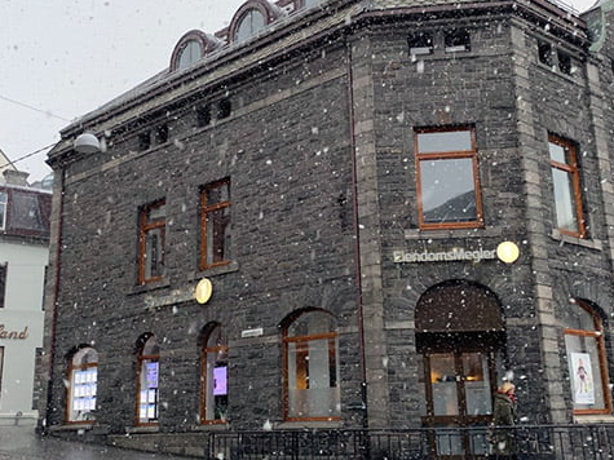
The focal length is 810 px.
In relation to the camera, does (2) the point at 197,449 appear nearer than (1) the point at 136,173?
Yes

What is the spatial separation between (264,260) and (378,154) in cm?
370

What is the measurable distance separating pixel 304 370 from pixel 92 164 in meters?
10.5

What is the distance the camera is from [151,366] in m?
20.8

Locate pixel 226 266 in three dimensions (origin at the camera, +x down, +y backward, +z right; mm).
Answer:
(852, -18965, -1867)

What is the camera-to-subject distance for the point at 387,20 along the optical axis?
55.1 ft

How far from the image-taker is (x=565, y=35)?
59.8 ft

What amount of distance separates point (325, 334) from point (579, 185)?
648cm

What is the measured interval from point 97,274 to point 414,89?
430 inches

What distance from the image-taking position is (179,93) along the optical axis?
2102cm

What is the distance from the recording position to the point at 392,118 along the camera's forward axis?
16.5 m

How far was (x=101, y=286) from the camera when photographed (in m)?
22.5

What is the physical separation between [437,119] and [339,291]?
3994 millimetres

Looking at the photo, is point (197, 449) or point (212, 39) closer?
point (197, 449)

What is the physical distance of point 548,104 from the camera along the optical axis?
17301 millimetres

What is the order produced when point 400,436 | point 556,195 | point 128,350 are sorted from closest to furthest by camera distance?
1. point 400,436
2. point 556,195
3. point 128,350

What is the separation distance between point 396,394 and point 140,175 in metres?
10.3

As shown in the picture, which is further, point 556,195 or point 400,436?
point 556,195

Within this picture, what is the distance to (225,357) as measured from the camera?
18.8 metres

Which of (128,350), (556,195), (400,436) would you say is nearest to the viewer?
(400,436)

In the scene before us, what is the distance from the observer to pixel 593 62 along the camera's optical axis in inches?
744

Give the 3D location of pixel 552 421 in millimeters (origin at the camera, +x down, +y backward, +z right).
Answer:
(3443, -14829, 4413)

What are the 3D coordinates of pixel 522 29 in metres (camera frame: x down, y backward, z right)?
(-4.23, -16.96, 4.54)
